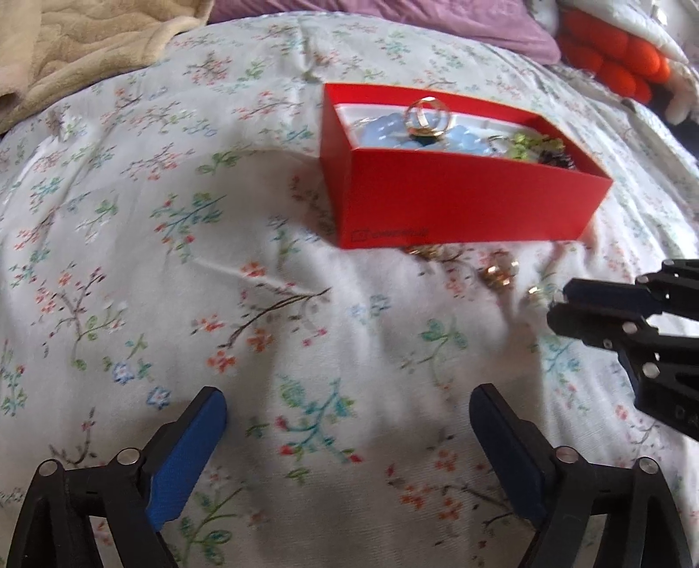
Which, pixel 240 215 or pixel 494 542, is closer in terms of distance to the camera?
pixel 494 542

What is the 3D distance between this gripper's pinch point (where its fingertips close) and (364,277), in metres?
0.048

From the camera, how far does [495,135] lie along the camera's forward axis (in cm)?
19.3

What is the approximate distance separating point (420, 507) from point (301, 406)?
59 mm

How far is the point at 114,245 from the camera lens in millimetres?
145

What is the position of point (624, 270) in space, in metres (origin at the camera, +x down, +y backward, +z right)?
(-0.018, -0.177, 0.207)

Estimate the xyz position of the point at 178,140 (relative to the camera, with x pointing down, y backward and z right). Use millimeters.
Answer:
(-118, -201, -132)

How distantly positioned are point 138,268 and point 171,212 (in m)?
0.040

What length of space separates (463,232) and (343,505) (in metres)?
0.145

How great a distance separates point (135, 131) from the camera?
21.4 cm

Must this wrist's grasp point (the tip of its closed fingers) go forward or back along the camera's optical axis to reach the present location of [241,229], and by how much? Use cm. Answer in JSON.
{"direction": "forward", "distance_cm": 2.2}

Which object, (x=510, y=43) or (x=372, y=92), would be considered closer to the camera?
(x=372, y=92)

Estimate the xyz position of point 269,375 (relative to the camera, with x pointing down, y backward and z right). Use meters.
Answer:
(0.031, -0.117, -0.031)

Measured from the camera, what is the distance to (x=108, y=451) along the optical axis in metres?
0.089

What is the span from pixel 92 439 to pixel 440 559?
14.3 centimetres

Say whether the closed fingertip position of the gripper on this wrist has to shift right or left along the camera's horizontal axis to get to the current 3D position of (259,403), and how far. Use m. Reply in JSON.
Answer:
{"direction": "left", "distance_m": 0.033}

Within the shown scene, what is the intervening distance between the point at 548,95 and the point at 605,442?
480 mm

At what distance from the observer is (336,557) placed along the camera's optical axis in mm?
80

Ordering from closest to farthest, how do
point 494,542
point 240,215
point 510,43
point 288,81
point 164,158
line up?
point 494,542 → point 240,215 → point 164,158 → point 288,81 → point 510,43

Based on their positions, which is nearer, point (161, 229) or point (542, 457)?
point (542, 457)

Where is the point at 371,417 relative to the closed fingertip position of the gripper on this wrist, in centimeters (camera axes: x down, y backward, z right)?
(1.1, 1.7, 0.8)

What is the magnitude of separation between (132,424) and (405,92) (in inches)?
9.27

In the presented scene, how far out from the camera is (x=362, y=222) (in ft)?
0.490

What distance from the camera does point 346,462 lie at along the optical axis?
0.336 feet

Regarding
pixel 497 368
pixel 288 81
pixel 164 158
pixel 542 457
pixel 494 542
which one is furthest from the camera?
pixel 288 81

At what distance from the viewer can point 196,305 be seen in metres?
0.129

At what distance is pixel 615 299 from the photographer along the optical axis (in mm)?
111
